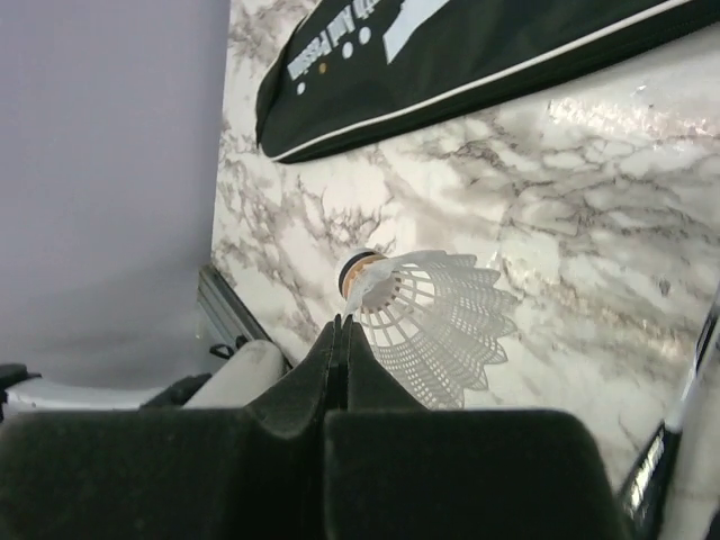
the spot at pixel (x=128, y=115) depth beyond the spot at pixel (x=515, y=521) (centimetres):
58.2
